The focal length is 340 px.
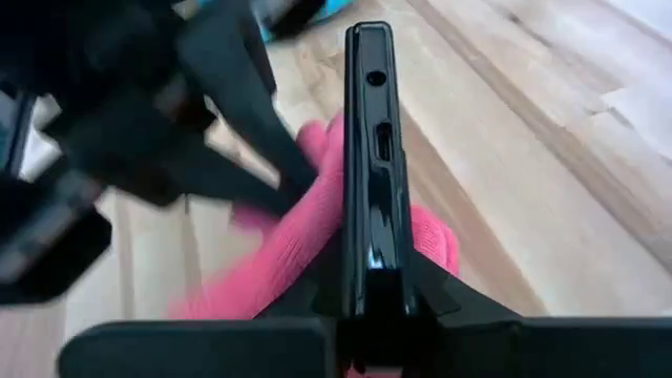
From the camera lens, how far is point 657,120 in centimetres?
21.9

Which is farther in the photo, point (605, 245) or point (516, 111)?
point (516, 111)

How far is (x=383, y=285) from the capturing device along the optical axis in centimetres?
6.5

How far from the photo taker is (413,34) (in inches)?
11.43

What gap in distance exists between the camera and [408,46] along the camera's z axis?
0.283 metres

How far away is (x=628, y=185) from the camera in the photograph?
20.0 centimetres

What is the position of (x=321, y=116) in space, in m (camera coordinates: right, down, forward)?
(-0.010, -0.056, 0.258)

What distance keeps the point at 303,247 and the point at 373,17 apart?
276mm

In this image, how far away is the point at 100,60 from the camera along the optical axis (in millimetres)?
99

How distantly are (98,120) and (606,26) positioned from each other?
0.346 metres

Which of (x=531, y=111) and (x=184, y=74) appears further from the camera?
(x=531, y=111)

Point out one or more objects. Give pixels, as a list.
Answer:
- black phone (370,158)

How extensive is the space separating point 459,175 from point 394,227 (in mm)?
165

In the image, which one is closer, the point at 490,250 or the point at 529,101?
the point at 490,250

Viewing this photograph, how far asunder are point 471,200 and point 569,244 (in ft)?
0.185

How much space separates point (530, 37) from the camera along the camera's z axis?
10.65 inches

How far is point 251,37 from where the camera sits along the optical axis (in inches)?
4.28

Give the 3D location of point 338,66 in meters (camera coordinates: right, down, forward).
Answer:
(0.003, -0.102, 0.282)
